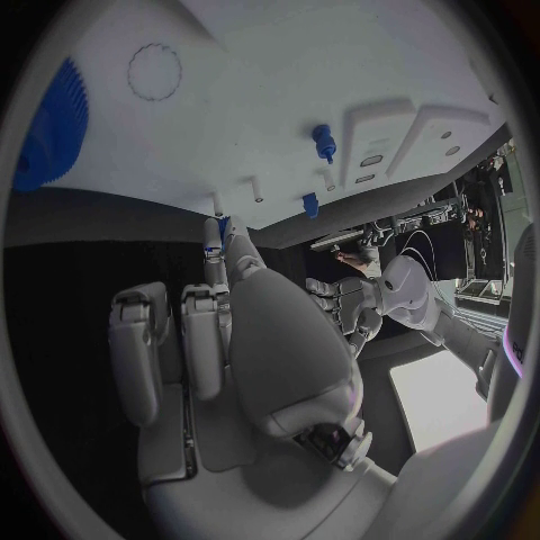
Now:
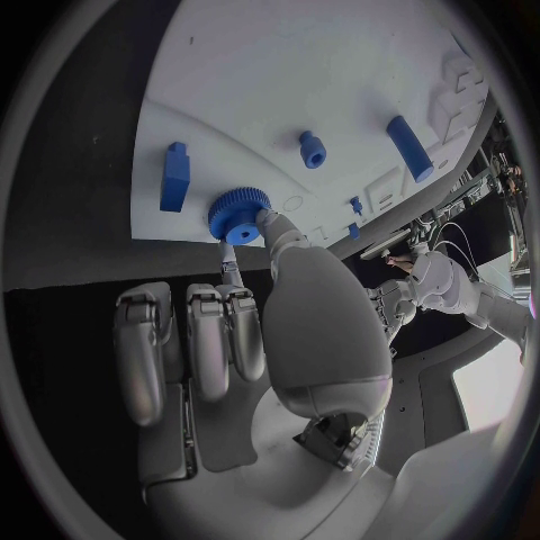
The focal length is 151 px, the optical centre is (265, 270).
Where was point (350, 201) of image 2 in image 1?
[314, 133]
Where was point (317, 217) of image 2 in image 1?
[242, 148]
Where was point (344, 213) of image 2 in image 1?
[300, 162]
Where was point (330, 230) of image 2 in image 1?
[272, 192]
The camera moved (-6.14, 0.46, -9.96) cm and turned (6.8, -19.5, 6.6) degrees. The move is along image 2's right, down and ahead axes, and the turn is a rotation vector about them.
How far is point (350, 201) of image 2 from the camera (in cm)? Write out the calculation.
Match in image 1: (314, 133)
Lens distortion: too large to triangulate
Estimated depth ≈ 17.6 cm
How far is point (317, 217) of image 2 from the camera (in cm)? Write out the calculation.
Match in image 1: (242, 148)
Lens distortion: too large to triangulate
Estimated depth ≈ 19.3 cm
